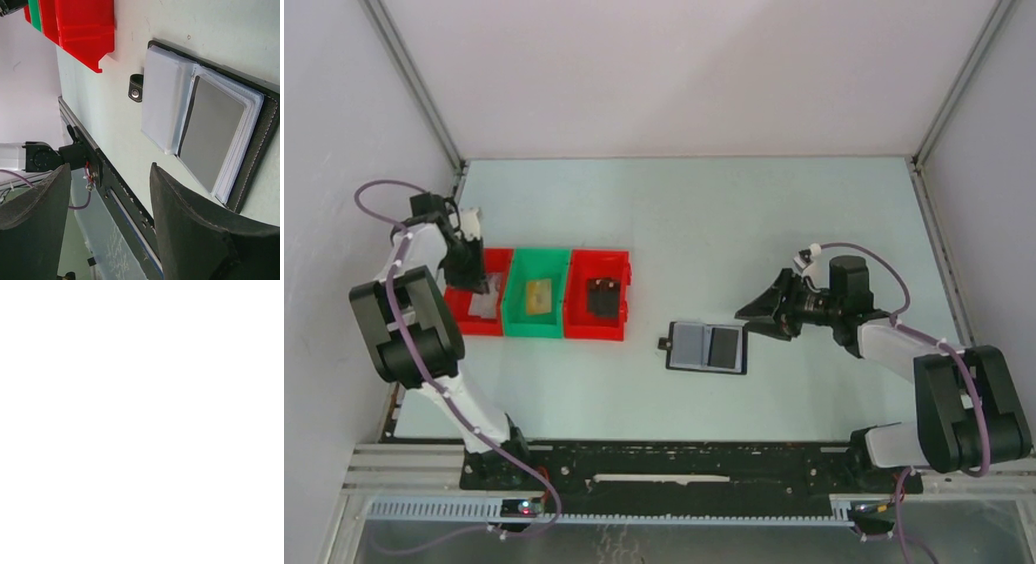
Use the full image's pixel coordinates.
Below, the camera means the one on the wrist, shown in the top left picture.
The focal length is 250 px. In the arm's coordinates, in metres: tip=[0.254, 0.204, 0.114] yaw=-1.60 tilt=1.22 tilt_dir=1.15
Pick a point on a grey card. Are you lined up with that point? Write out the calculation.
Grey card: pixel (213, 129)
Where the gripper would land, going straight down: (230, 139)
Error right in the picture ≈ -0.018 m
Error up in the picture ≈ -0.001 m
Picture right, in the arm's axes = (cos(yaw), sin(yaw)) = (cos(-1.60), sin(-1.60)) = (-0.029, -1.000)
Picture up, in the arm's axes = (-sin(yaw), cos(yaw)) = (1.000, -0.029)
Move = error right × picture right + error up × picture up = -0.018 × (-0.029, -1.000) + (-0.001) × (1.000, -0.029) = (0.000, 0.018) m
Goal = tip + move = (0.254, 0.204) + (0.000, 0.018) = (0.254, 0.222) m
Distance to move = √(0.000² + 0.018²) = 0.018 m
Lined up (within 0.02 m)? 0.018 < 0.02, so yes
